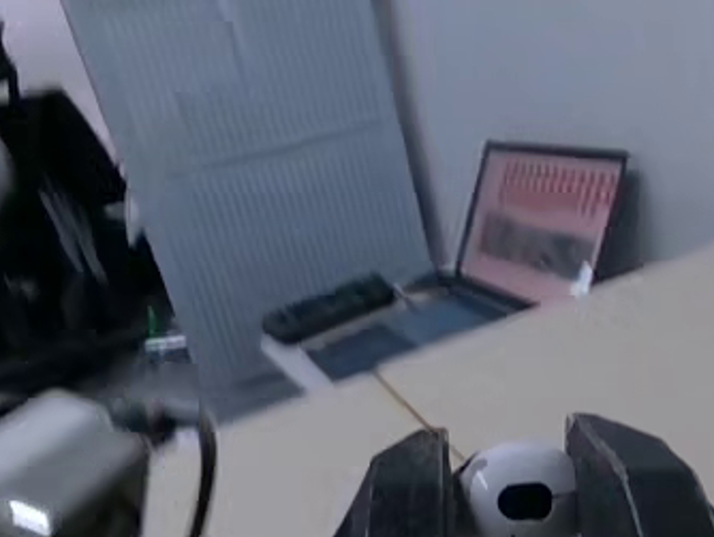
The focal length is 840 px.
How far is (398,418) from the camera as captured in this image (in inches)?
24.51

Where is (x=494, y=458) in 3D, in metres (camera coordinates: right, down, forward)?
(0.016, 0.022, 0.095)

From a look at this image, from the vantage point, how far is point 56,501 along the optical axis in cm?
18.3

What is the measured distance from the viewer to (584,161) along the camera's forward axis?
0.943m

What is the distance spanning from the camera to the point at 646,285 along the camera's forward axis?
0.736 m

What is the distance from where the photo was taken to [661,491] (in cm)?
7.3

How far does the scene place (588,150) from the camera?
0.938 metres

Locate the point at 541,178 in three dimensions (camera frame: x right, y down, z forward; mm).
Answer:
(226, -108, 1014)

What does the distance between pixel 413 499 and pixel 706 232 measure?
857 mm

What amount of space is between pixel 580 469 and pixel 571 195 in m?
0.900

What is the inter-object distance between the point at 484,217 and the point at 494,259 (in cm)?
7.1

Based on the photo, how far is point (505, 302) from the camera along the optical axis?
1065mm

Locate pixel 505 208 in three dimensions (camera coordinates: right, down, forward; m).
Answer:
(0.194, -0.077, 1.086)

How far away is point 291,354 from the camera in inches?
43.84

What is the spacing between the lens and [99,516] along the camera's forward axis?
0.637 feet
